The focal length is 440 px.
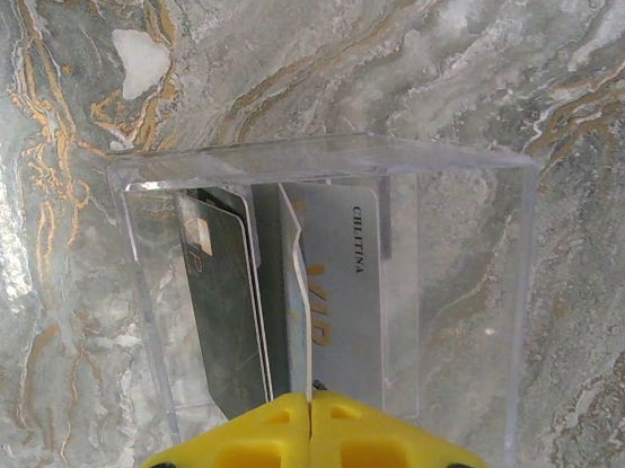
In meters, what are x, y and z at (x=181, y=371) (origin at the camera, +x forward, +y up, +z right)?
(0.179, -0.057, -0.054)

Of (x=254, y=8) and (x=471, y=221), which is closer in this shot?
(x=254, y=8)

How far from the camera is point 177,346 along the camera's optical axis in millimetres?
175

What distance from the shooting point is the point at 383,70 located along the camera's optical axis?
0.152m

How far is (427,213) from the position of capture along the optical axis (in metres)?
0.169

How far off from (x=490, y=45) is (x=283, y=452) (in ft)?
0.480

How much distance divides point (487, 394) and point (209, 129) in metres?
0.164

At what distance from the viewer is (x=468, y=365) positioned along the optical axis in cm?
19.2

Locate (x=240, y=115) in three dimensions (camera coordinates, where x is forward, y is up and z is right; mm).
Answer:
(151, 41, -25)

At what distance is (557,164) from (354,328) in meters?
0.107

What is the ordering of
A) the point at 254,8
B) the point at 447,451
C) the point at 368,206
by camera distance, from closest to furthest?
the point at 447,451 → the point at 368,206 → the point at 254,8

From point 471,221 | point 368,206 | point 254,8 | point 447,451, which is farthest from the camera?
point 471,221

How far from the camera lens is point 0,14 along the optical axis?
0.440 feet

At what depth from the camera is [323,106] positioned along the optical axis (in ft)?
0.502

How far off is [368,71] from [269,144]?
0.042 metres

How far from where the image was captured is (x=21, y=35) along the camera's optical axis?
137mm

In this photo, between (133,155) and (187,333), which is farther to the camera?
(187,333)

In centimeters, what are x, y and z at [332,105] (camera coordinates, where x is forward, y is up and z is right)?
(15.3, 4.5, 0.7)

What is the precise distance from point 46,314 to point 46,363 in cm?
2.2

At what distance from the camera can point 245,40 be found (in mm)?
144

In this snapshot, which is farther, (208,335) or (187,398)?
(187,398)

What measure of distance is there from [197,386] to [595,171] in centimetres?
17.9

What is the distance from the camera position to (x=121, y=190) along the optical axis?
15.4cm
